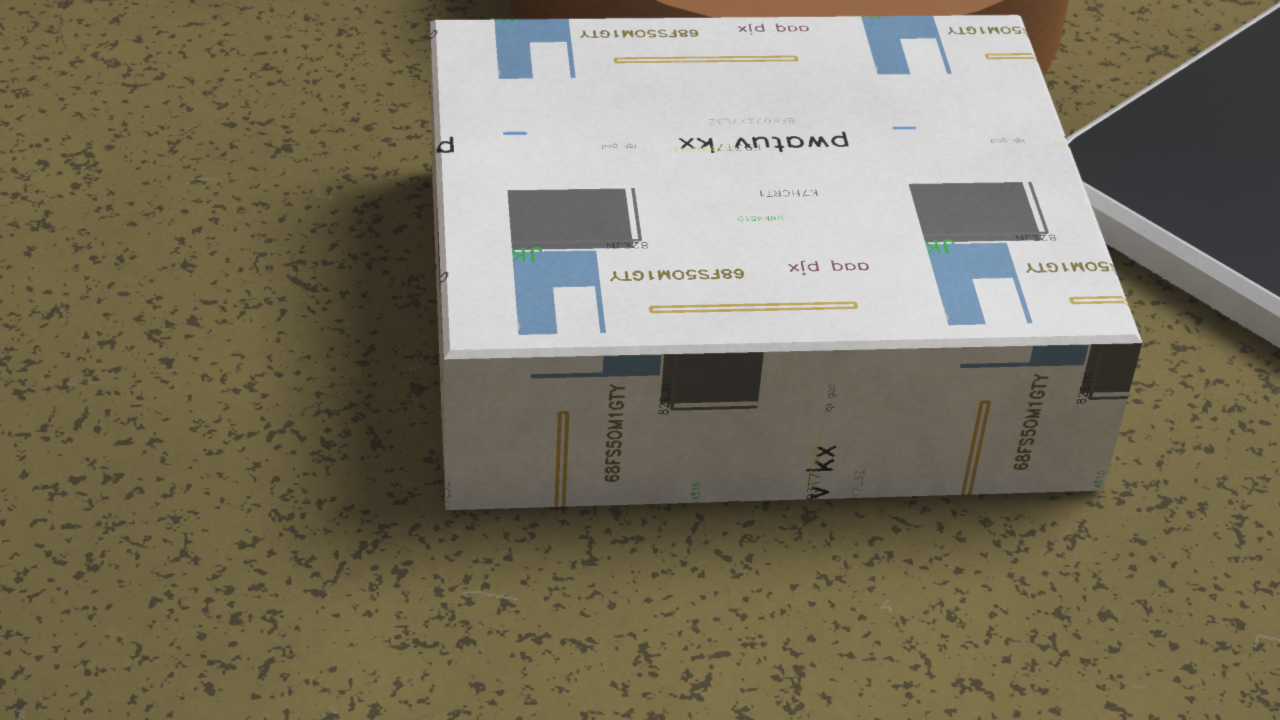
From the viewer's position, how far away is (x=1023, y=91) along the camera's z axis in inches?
13.15

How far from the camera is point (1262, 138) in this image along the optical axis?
363 millimetres

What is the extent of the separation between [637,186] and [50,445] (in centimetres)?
8.6

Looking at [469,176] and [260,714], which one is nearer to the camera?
[260,714]

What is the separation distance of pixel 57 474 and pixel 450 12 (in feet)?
0.398

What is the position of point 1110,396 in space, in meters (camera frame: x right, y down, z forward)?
(0.061, 0.005, 0.302)

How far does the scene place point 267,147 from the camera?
362 millimetres

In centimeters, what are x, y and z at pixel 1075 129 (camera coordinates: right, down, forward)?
(7.1, -3.8, 37.6)

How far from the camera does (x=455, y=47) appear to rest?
33.5 cm

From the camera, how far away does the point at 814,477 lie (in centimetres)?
30.7

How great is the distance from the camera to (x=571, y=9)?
36.9 centimetres

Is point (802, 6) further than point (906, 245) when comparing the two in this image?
Yes

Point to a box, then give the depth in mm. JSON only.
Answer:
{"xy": [764, 264], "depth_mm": 302}

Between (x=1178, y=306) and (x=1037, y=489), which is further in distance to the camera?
(x=1178, y=306)

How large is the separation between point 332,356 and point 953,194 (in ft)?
0.295

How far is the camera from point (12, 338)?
32.6 cm

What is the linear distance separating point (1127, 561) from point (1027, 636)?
2.0cm

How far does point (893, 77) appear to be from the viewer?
0.335m
